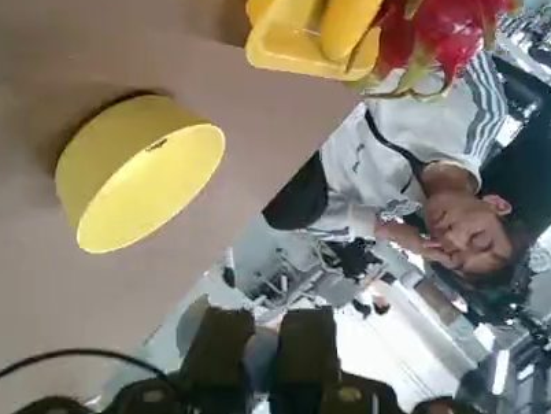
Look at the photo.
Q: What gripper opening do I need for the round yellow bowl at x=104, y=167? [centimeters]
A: 10.0
